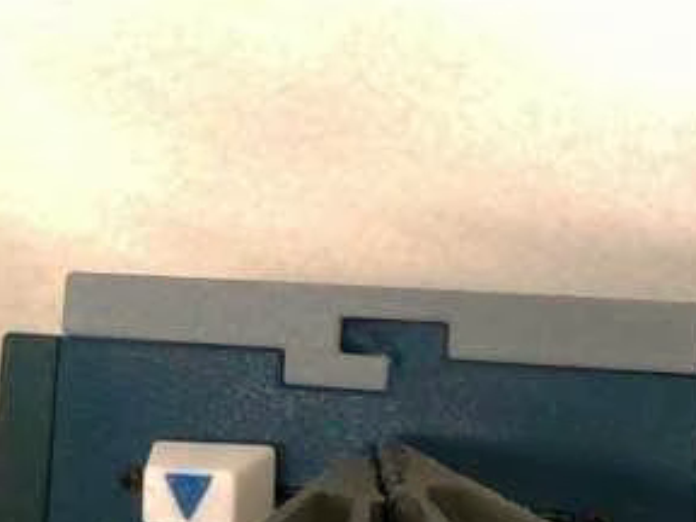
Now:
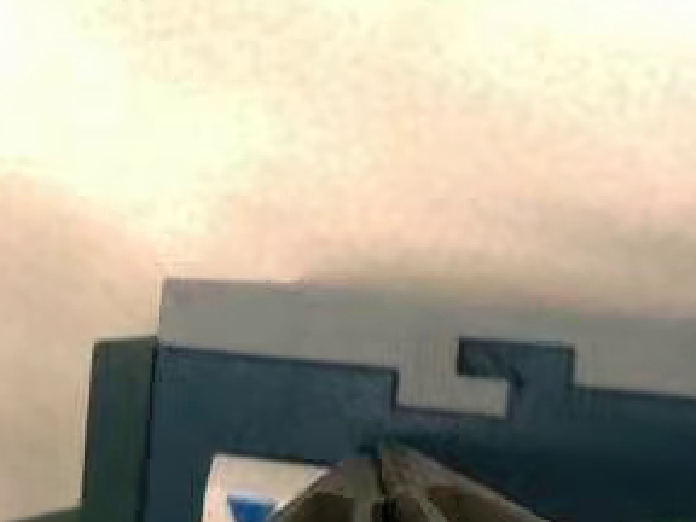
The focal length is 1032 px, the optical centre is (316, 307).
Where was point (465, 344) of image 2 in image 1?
[346, 323]
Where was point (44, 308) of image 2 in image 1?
out of view
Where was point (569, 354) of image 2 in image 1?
[443, 327]
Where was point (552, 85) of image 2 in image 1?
[469, 105]
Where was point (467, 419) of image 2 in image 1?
[349, 394]
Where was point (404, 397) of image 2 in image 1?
[290, 375]
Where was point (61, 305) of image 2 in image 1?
[9, 329]
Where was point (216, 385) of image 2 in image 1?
[116, 370]
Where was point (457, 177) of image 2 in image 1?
[383, 195]
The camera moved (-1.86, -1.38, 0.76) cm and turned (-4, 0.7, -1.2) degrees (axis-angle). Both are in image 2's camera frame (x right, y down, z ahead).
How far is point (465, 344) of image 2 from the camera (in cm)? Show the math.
Same point in image 1: (346, 323)
Lens distortion: small
Without the rotation = (346, 323) rotated by (4, -0.7, 1.2) degrees = (334, 251)
Parallax in x = 334 - 465 = -131 px
Pixels from centre = 334 - 316 = 18 px
Depth = (focal length * move right - pixels from centre * move ahead) / parallax = (1032 * (-1.86) - 18 * 0.76) / (-131) = (-1919.52 - 13.68) / (-131) = -1933.2 / (-131) = 14.8 cm
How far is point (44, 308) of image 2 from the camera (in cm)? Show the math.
Same point in image 1: out of view, so can't triangulate
Depth by eye ≈ 25.5 cm
